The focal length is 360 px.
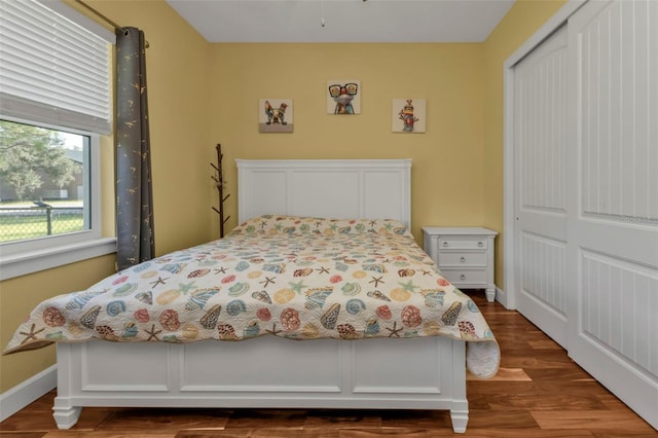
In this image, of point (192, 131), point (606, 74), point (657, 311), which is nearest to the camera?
point (657, 311)

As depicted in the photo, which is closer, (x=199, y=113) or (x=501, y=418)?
(x=501, y=418)

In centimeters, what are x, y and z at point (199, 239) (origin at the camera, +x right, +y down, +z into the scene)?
(-123, 19, 342)

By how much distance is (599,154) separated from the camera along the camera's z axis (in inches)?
72.4

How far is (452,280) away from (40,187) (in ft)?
9.95

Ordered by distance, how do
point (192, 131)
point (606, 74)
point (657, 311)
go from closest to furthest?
point (657, 311)
point (606, 74)
point (192, 131)

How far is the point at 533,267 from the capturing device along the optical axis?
8.74 ft

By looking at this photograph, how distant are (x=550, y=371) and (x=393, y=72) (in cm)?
283

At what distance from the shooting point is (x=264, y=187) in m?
3.50

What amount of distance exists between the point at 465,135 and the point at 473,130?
94mm

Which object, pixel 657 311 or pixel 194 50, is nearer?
pixel 657 311

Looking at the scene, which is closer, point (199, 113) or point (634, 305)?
point (634, 305)

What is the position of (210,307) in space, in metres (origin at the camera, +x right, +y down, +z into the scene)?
(-0.48, 0.36, 1.46)

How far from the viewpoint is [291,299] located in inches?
58.4

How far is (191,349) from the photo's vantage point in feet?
4.95

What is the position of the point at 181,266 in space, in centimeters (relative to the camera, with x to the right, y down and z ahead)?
(-73, 24, 177)

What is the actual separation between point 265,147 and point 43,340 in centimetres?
254

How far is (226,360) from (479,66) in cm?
347

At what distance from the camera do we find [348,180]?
3451mm

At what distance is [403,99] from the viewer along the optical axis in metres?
3.52

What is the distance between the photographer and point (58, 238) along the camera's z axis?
1.96 metres

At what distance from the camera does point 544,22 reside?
2.37m

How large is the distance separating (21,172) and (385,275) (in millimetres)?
1855
